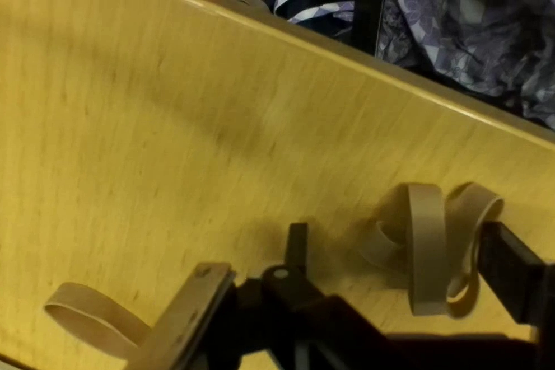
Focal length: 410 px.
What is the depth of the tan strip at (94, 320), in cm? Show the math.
Physical size ≈ 2.6 cm
Opposite edges: (82, 340), (110, 298)
Size in the image = √((110 - 82)² + (340 - 298)²) = 50 px
Distance from the camera = focal length × physical size / size in the image = 410 × 2.6 / 50 = 21.3 cm
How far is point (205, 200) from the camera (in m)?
0.174
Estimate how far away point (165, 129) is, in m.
0.158
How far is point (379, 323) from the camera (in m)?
0.206
